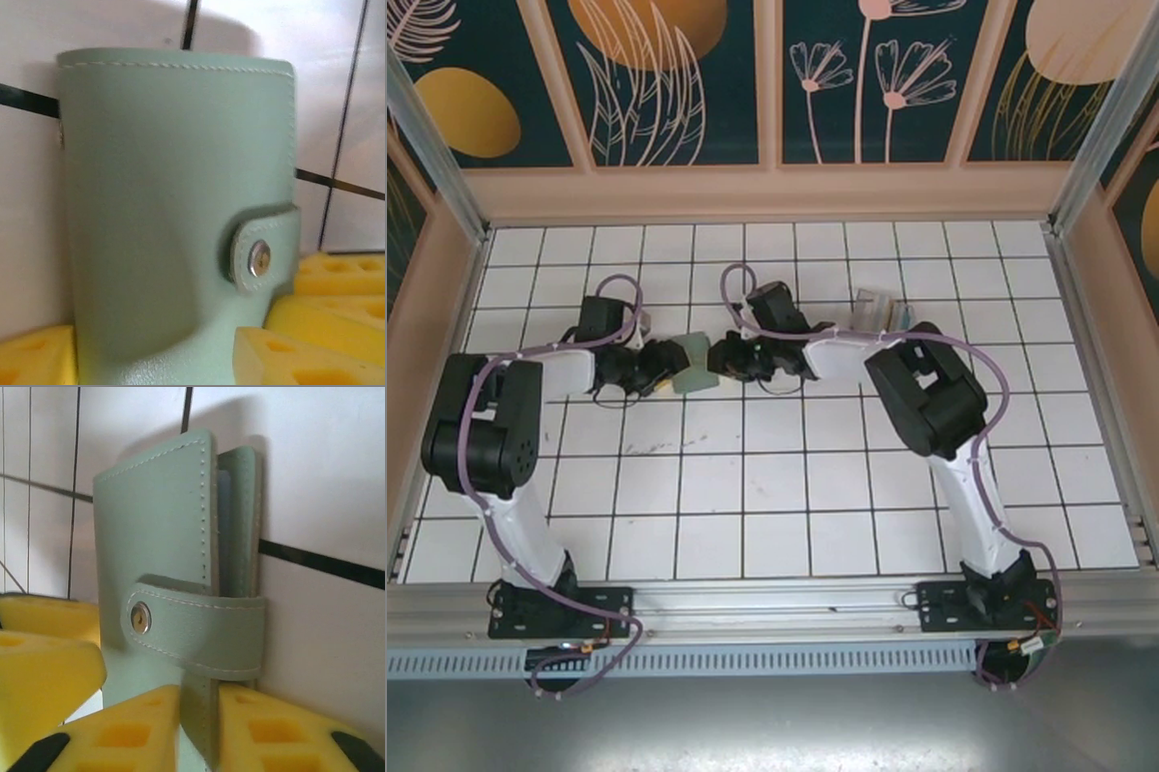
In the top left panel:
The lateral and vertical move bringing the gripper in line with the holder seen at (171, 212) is 0.3 cm to the right and 3.3 cm up.
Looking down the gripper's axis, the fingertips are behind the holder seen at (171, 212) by 0.7 cm.
